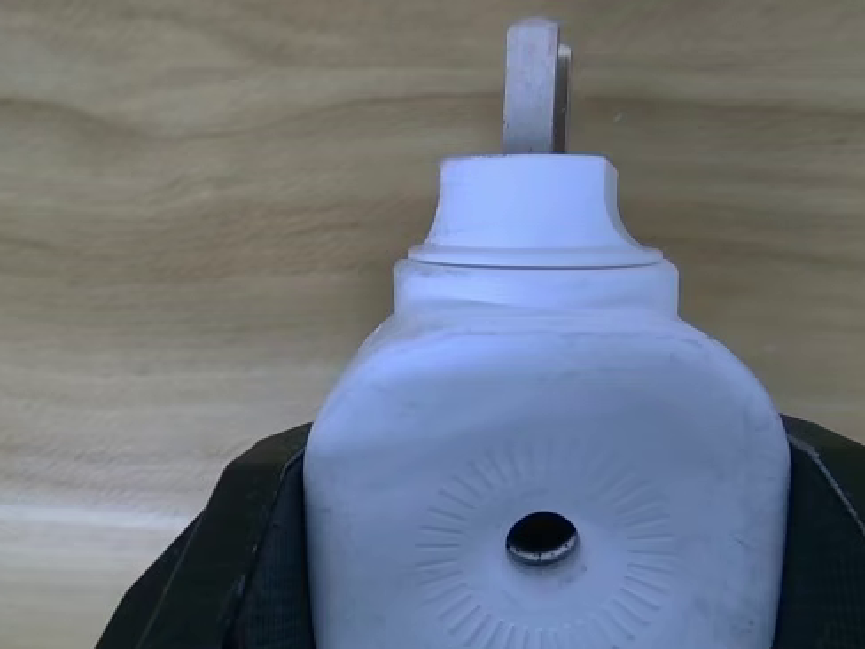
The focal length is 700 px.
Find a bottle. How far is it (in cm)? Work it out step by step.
Location: (548, 470)
Endpoints: (305, 459), (787, 459)
Apparent size = 787 - 305 = 482 px
True size ≈ 5.5 cm
Distance = focal length · true size / apparent size = 700 · 5.5 / 482 = 8.0 cm
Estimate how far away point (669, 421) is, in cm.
7.5
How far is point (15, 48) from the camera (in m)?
0.122
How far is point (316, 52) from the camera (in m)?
0.120
